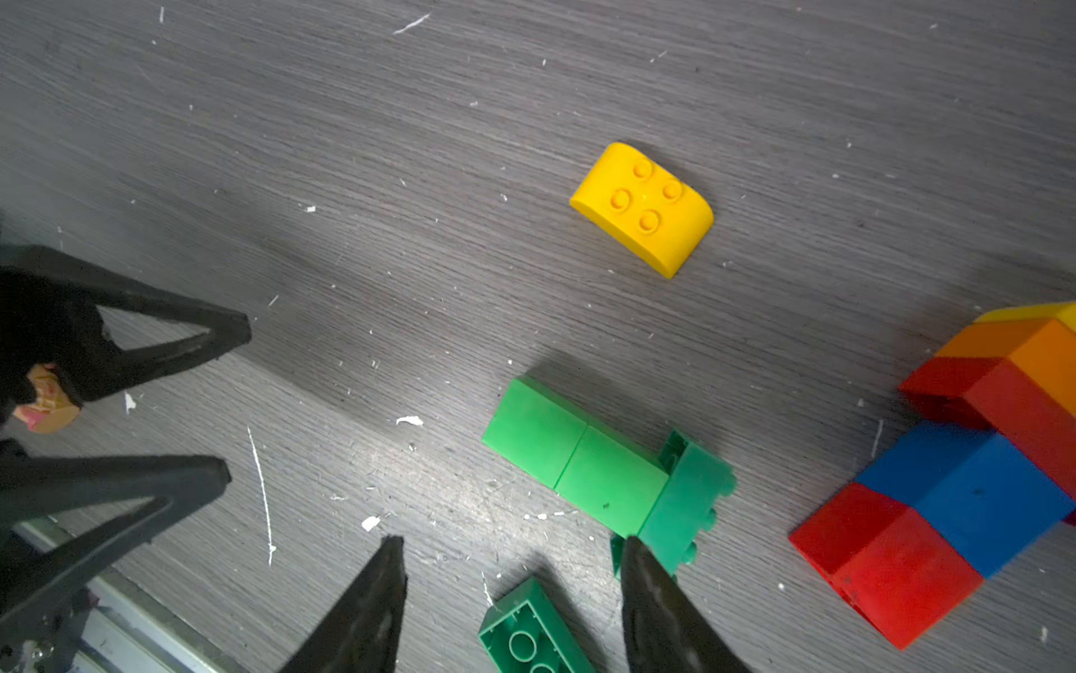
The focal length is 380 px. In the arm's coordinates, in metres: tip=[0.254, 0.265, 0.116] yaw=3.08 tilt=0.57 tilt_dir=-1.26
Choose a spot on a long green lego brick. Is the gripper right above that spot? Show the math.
Long green lego brick: pixel (536, 428)
Spot straight below the gripper: (559, 477)
Offset right in the picture ~ -0.010 m
Offset up in the picture ~ 0.019 m
Picture right, in the arm's axes = (cos(yaw), sin(yaw)) = (cos(3.08), sin(3.08)) = (-0.998, 0.062)
Picture up, in the arm's axes = (-sin(yaw), cos(yaw)) = (-0.062, -0.998)
Move = offset right * picture right + offset up * picture up = -0.010 * (-0.998, 0.062) + 0.019 * (-0.062, -0.998) = (0.009, -0.020) m
New position = tip + move = (0.254, 0.265) + (0.009, -0.020) = (0.263, 0.245) m
Distance to move = sqrt(0.009**2 + (-0.020)**2) = 0.022 m
Lined up (within 0.02 m)? 0.022 >= 0.02, so no
